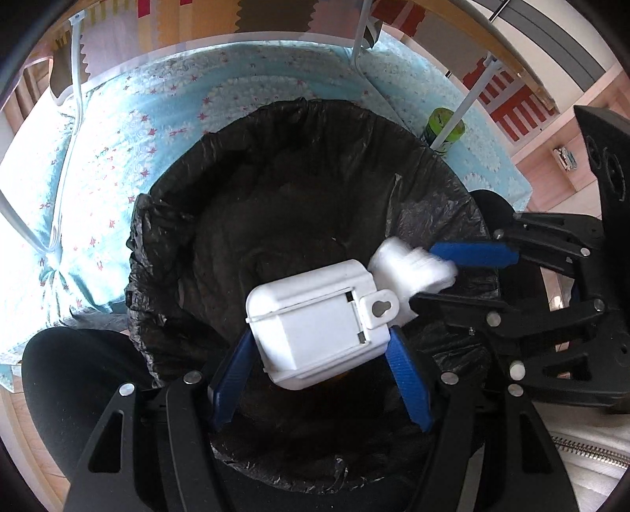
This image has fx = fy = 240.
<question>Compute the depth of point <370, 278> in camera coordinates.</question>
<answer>112 mm</answer>
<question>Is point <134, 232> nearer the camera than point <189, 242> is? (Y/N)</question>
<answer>Y</answer>
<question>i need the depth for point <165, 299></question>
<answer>90 mm</answer>
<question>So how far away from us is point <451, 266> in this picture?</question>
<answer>136 mm</answer>
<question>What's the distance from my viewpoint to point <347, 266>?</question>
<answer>114 mm</answer>
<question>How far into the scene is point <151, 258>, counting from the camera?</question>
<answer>82 mm</answer>
